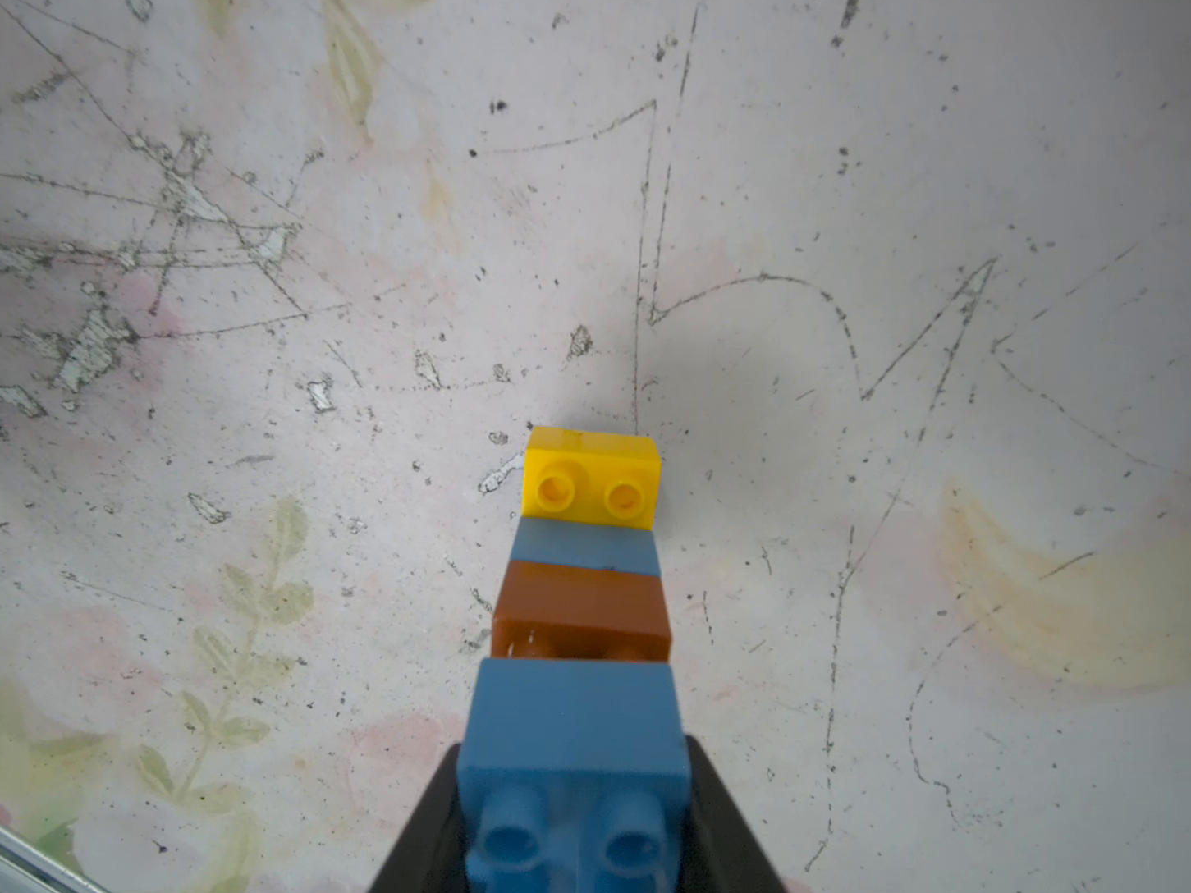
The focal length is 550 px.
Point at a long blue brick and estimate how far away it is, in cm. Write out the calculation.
Pixel: (557, 542)
Opposite edges: (516, 537), (657, 553)
Apparent size = sqrt((657 - 516)**2 + (553 - 537)**2) = 142 px
Physical size ~ 3.1 cm
Depth = focal length * physical size / apparent size = 550 * 3.1 / 142 = 12.0 cm
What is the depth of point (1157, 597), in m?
0.191
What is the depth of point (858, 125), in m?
0.154
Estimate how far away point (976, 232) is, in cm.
16.0
